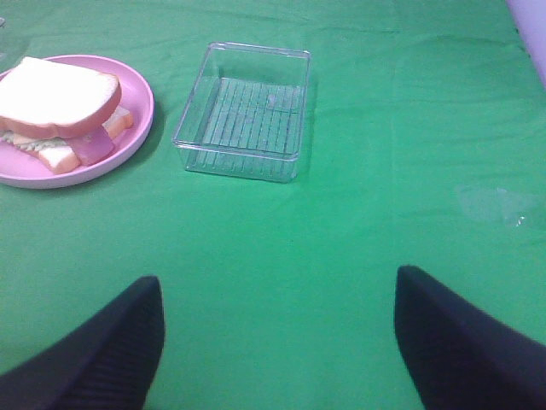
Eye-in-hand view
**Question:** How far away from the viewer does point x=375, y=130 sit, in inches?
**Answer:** 20.8

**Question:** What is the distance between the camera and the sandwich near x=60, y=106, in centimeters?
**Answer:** 44.5

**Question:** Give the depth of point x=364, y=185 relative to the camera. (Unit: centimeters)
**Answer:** 47.1

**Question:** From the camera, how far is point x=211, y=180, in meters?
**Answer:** 0.465

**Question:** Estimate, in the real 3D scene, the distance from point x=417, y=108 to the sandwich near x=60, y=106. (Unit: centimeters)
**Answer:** 42.5

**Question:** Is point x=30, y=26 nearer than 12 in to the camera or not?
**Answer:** no

